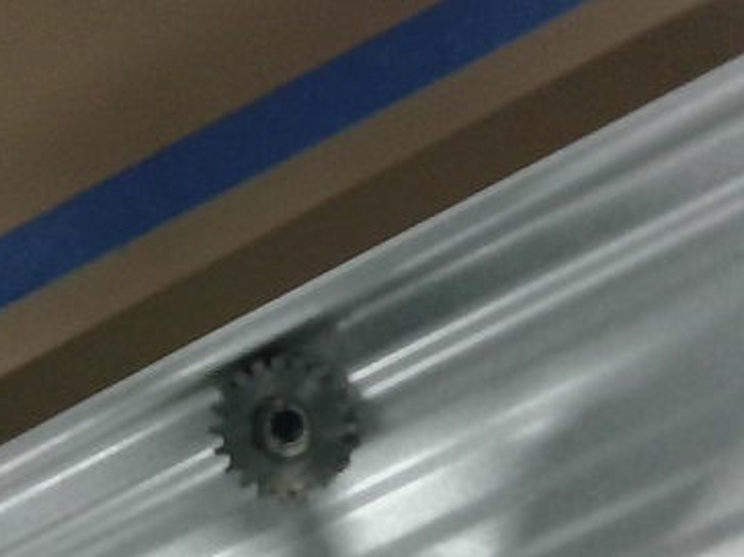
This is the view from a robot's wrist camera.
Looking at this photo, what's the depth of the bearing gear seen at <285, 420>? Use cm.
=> 14.7
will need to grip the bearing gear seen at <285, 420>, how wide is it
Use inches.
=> 0.8
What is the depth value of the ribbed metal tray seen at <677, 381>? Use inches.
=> 5.9
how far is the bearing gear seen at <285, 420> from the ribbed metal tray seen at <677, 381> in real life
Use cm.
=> 6.2
